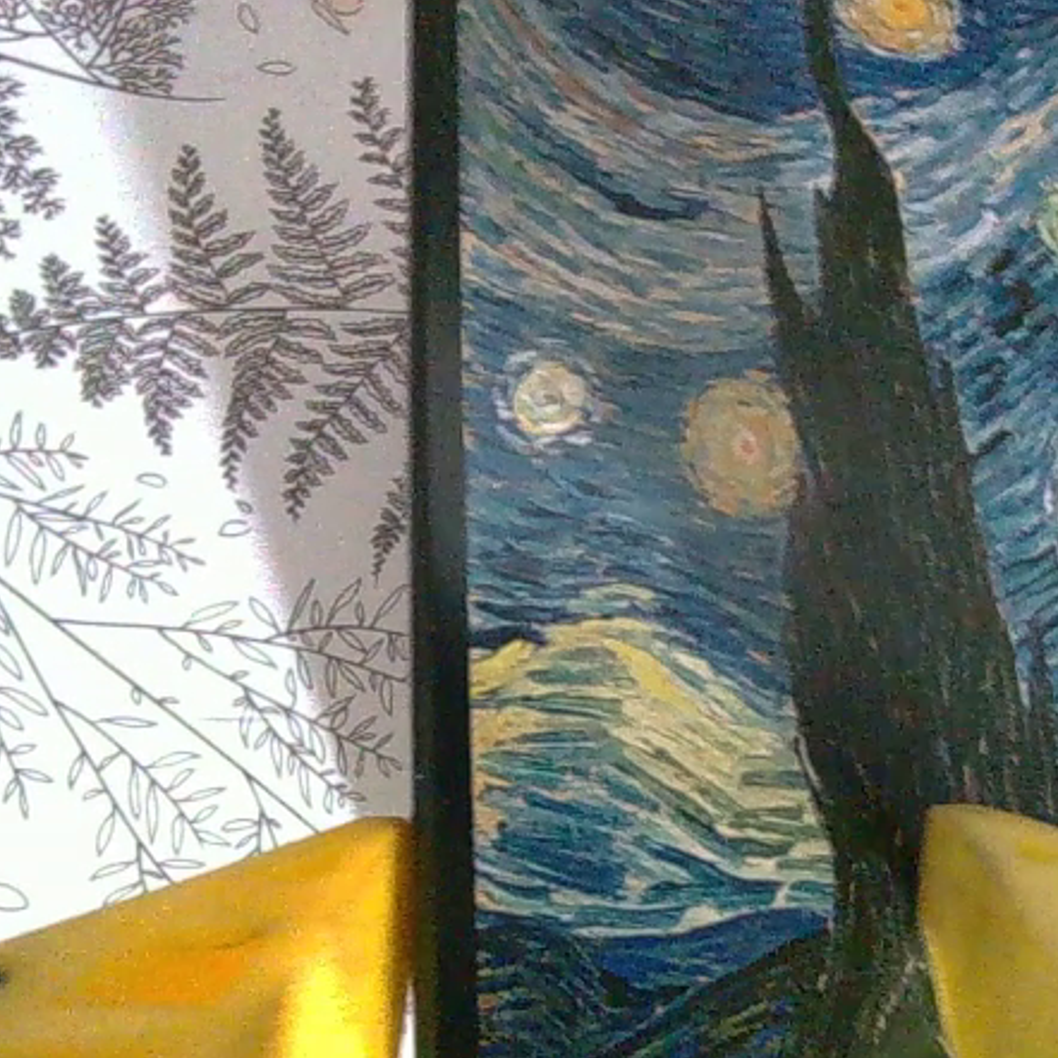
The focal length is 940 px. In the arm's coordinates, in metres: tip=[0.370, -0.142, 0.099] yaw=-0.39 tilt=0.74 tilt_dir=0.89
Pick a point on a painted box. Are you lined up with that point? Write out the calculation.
Painted box: pixel (889, 422)
Spot straight below the gripper: (677, 859)
Gap right in the image ≈ 0.025 m
Gap up in the image ≈ 0.047 m
Image right, in the arm's axes = (cos(yaw), sin(yaw)) = (cos(-0.39), sin(-0.39)) = (0.925, -0.380)
Image up, in the arm's axes = (-sin(yaw), cos(yaw)) = (0.380, 0.925)
Move = gap right * image right + gap up * image up = 0.025 * (0.925, -0.380) + 0.047 * (0.380, 0.925) = (0.041, 0.034) m
New position = tip + move = (0.370, -0.142) + (0.041, 0.034) = (0.411, -0.108) m
Distance to move = sqrt(0.041^2 + 0.034^2) = 0.053 m
Lined up (within 0.02 m)? 0.053 >= 0.02, so no
